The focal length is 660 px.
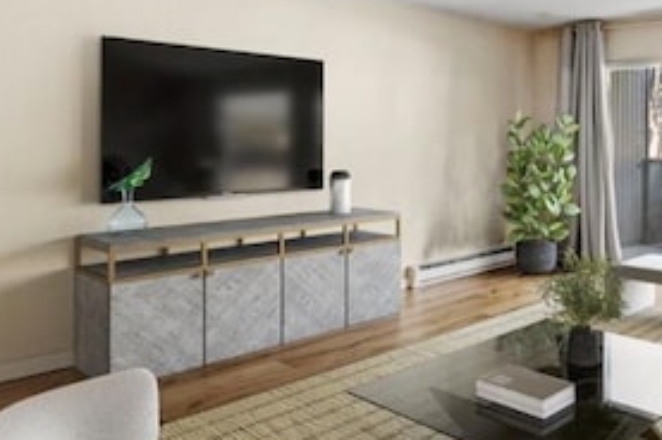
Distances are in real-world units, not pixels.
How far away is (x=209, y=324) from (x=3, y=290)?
1070 millimetres

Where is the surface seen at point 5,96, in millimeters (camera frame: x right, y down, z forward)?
(-1702, -691, 3788)

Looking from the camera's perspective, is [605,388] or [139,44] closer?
[605,388]

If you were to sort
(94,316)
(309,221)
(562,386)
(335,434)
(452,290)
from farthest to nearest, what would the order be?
(452,290) → (309,221) → (94,316) → (335,434) → (562,386)

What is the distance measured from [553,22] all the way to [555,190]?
171 centimetres

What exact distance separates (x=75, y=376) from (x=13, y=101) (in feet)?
5.02

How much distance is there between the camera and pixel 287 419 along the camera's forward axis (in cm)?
325

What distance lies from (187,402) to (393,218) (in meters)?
2.04

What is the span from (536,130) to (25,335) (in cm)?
451

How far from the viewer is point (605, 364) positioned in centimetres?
278

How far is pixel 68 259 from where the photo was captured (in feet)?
13.4

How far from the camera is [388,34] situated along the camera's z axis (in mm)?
5411

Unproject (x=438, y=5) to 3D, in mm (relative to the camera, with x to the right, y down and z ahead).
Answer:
(958, -1890, 5533)

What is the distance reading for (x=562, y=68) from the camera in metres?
6.25

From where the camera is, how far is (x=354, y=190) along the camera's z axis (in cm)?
537

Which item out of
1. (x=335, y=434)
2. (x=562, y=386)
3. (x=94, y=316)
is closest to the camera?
(x=562, y=386)

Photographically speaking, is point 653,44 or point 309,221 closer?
point 309,221

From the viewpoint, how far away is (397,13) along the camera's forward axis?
5461 mm

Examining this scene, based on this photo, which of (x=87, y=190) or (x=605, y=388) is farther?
(x=87, y=190)

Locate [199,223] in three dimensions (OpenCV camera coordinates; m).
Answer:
(-0.81, -0.01, 4.51)

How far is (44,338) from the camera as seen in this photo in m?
4.03

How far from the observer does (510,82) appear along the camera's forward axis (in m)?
6.53

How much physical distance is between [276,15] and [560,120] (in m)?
3.02
